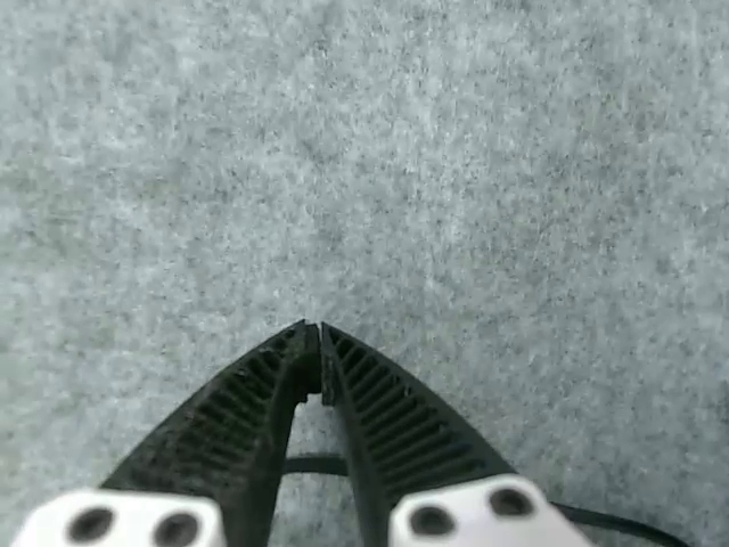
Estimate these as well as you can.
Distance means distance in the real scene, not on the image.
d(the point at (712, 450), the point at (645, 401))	0.023 m
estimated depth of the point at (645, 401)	0.136 m
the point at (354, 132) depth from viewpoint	0.137 m
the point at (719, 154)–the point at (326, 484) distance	0.137 m
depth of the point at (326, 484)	0.131 m
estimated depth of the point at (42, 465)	0.129 m
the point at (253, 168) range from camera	0.135 m
